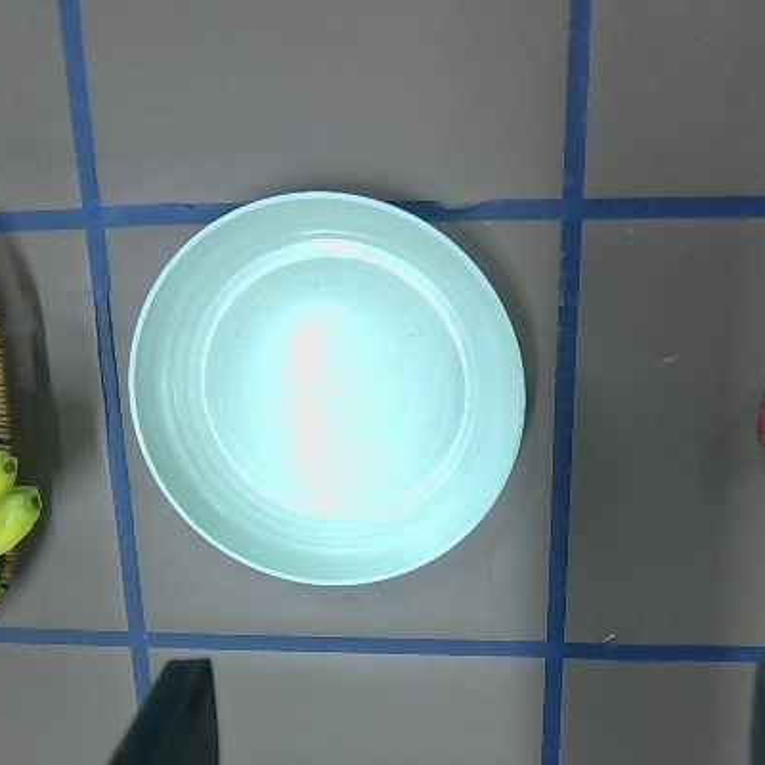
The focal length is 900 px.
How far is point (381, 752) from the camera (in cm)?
52.5
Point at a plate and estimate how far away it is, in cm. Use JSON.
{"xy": [329, 387], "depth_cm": 45.9}
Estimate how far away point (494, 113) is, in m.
0.421
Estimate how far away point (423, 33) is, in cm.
41.4
